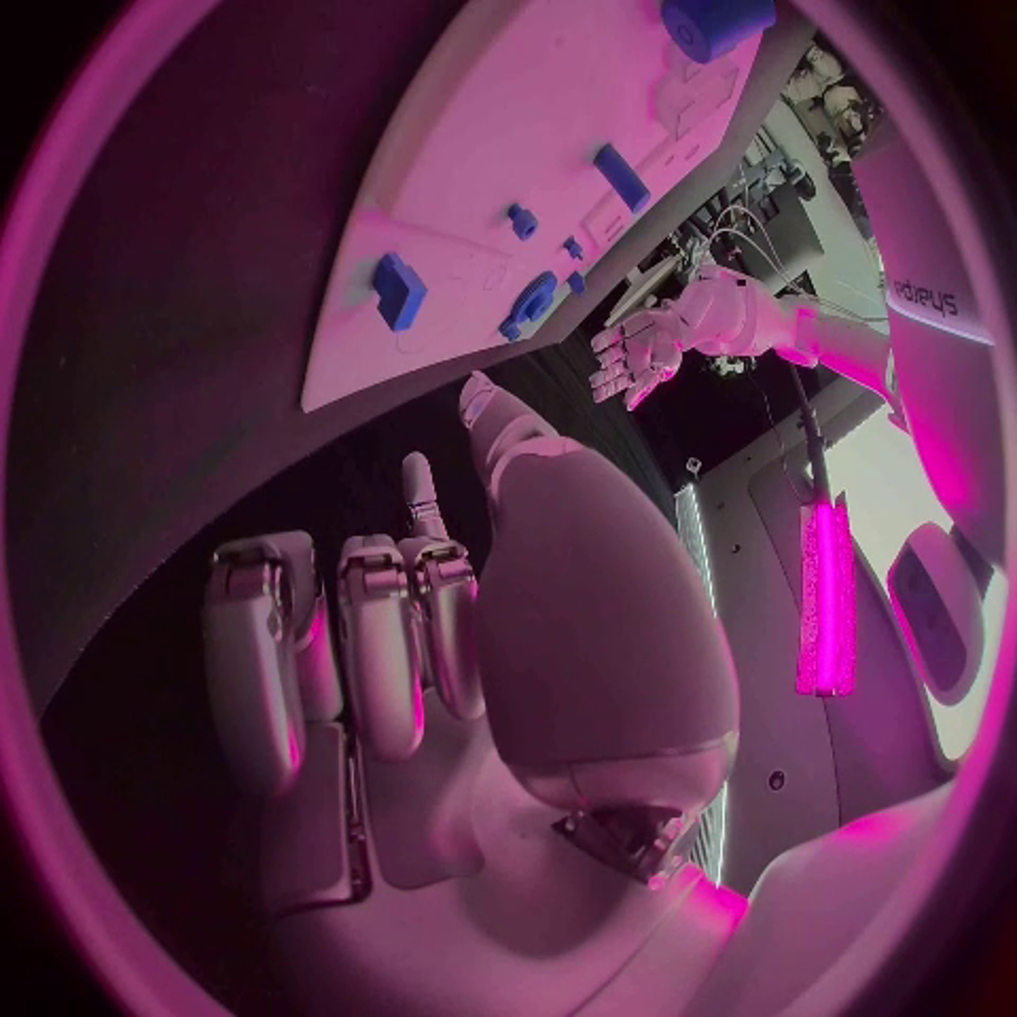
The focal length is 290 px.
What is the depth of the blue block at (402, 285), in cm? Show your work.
Real size ≈ 2.0 cm
Endpoints: (380, 308), (415, 273)
Size in the image = √((415 − 380)² + (308 − 273)²) = 49 px
Distance from the camera = focal length × real size / size in the image = 290 × 2.0 / 49 = 11.8 cm
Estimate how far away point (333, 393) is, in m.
0.164
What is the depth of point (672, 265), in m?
1.196
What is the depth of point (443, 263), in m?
0.145
